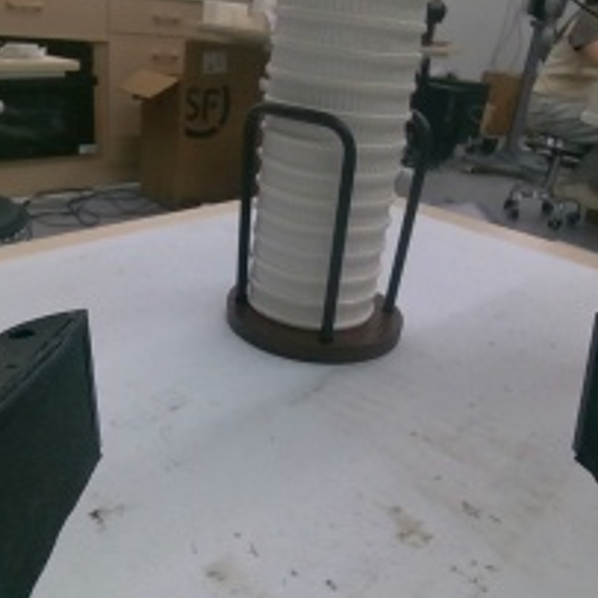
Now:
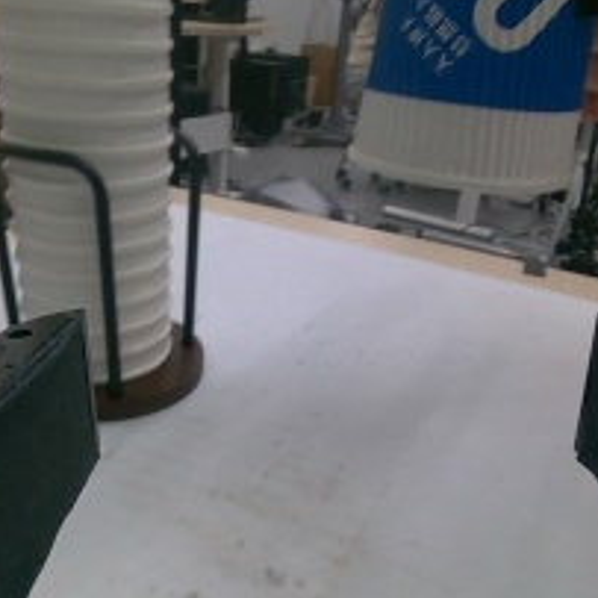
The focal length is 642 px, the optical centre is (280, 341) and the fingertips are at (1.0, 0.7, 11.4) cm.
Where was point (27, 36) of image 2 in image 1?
[308, 13]
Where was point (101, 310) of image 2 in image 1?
[328, 261]
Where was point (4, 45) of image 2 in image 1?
[284, 21]
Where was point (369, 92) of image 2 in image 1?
out of view
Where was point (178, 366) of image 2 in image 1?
[377, 328]
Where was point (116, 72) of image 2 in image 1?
[379, 46]
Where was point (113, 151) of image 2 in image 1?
[364, 117]
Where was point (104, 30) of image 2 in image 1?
[376, 8]
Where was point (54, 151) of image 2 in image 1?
[315, 111]
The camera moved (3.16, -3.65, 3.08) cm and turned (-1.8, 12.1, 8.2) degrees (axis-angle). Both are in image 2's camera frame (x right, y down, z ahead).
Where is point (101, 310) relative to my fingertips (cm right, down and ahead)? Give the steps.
Same point in image 1: (328, 261)
Lens distortion: small
Without the rotation = (328, 261) rotated by (1.8, -12.1, -8.2) degrees = (179, 243)
Parallax in x = 179 − 101 = 78 px
Pixels from centre = 179 − 280 = -101 px
Depth = (focal length × move right − pixels from centre × move ahead) / parallax = (642 × 3.16 − (-101) × 3.08) / 78 = (2028.72 − (-311.08)) / 78 = 2339.8 / 78 = 30.0 cm
Right of the camera = (x − centre x) × depth / focal length = (101 − 280) × 30.0 / 642 = -8.4 cm
Down from the camera = (y − centre y) × depth / focal length = (310 − 341) × 30.0 / 642 = -1.4 cm
Offset = (right, down, depth) − fingertips = (-8.4, -1.4, 30.0) − (1.0, 0.7, 11.4) = (-9.4, -2.1, 18.6) cm
Would the fingertips close on that exact spot? no
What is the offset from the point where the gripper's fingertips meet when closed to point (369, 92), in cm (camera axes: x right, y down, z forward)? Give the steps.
Same point in image 1: out of view, so can't triangulate
Depth by eye ≈ 20.2 cm
Right of the camera = (x − centre x) × depth / focal length = (369 − 280) × 20.2 / 642 = 2.8 cm
Down from the camera = (y − centre y) × depth / focal length = (92 − 341) × 20.2 / 642 = -7.8 cm
Offset = (right, down, depth) − fingertips = (2.8, -7.8, 20.2) − (1.0, 0.7, 11.4) = (1.8, -8.5, 8.8) cm
Would the fingertips close on that exact spot? no
